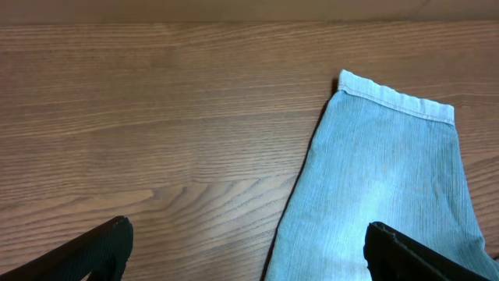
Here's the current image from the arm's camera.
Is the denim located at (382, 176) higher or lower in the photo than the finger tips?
The denim located at (382, 176) is higher in the photo.
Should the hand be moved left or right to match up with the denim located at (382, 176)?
From what I can see, right.
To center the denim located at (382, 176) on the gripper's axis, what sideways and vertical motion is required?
It's 183 mm right and 125 mm down in the gripper's frame.
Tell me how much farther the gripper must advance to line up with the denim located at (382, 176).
223 mm.
